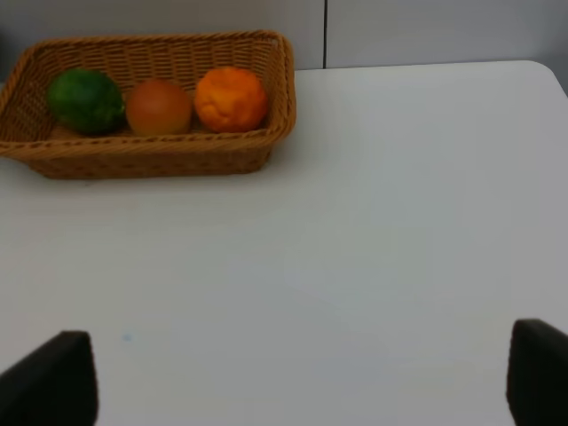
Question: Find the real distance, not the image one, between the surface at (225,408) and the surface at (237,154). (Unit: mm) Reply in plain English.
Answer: Just about 234 mm.

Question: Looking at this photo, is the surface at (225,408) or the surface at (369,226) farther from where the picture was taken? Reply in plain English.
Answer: the surface at (369,226)

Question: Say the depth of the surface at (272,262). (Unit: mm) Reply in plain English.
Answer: Roughly 472 mm.

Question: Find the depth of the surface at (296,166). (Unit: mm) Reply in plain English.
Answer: Close to 557 mm.

